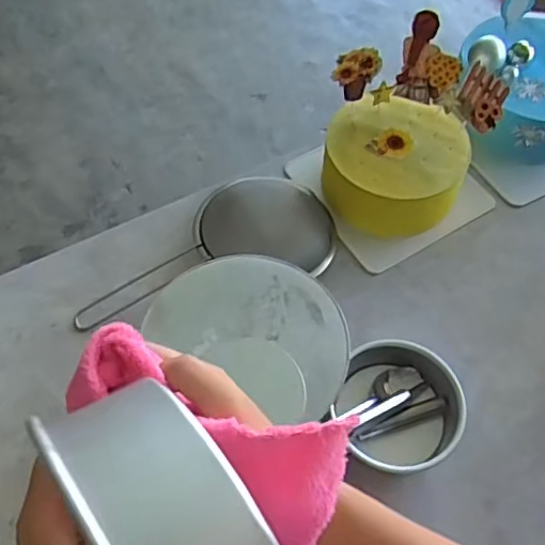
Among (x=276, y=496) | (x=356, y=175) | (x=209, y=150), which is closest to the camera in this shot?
(x=276, y=496)

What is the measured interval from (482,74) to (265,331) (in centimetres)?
38.8

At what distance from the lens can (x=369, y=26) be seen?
2.075m

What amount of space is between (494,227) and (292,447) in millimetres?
592

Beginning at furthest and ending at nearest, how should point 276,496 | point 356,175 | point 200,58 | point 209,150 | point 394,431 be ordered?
point 200,58
point 209,150
point 356,175
point 394,431
point 276,496

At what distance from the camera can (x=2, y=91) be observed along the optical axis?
6.102 ft

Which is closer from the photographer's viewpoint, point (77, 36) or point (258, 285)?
point (258, 285)

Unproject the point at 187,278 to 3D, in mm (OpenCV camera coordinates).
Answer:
(-90, 6, 652)

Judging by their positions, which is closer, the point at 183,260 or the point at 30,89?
the point at 183,260

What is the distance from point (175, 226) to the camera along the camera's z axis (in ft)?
2.543

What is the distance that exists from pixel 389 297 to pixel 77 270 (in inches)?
15.15

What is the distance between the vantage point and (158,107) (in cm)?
184.1

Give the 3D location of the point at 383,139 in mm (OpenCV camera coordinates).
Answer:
(137, -165, 757)

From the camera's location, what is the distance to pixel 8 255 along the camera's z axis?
61.15 inches

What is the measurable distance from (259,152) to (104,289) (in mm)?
1019

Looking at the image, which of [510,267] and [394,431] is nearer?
[394,431]

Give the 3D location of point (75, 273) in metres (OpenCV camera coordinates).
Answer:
(-0.243, 0.001, 0.758)

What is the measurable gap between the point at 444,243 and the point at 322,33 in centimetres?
132.3

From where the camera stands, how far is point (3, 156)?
171.3 cm

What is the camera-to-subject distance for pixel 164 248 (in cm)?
76.1

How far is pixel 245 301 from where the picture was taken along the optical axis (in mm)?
643

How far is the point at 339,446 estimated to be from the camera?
0.902 ft

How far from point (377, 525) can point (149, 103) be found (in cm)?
171.9
